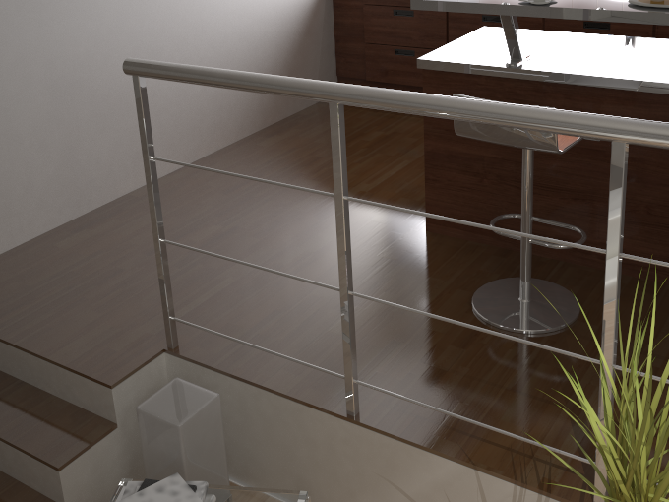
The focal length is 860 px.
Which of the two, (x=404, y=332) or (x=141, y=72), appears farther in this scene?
(x=404, y=332)

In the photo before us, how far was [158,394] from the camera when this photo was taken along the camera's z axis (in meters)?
2.83

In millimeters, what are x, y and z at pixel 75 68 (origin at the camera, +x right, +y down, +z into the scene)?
(-1227, -858, 3973)

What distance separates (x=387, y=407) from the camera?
2764 mm

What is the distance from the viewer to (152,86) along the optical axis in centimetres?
442

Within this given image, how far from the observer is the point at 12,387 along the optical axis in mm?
3218

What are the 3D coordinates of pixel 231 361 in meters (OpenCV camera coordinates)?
(-0.35, 0.37, 3.02)

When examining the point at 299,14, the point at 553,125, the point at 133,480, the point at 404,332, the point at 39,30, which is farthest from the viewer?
the point at 299,14

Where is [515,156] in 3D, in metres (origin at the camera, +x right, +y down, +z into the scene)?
(0.73, -0.38, 3.47)

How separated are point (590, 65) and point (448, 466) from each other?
1632 mm

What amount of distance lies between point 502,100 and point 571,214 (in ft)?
1.71

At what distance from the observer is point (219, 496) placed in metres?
2.53

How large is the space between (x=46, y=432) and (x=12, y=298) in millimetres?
745

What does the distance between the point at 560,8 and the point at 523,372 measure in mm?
1242

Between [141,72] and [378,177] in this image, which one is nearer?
[141,72]

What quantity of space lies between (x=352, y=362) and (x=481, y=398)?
1.45 feet

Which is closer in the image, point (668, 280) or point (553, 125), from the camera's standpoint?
point (553, 125)

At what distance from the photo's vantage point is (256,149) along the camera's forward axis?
496cm

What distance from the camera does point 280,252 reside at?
12.3ft

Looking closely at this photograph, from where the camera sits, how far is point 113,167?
4326 mm

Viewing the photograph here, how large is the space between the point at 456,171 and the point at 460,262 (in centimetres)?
38

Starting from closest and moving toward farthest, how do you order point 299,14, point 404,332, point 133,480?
point 133,480 < point 404,332 < point 299,14

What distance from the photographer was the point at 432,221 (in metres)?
3.83
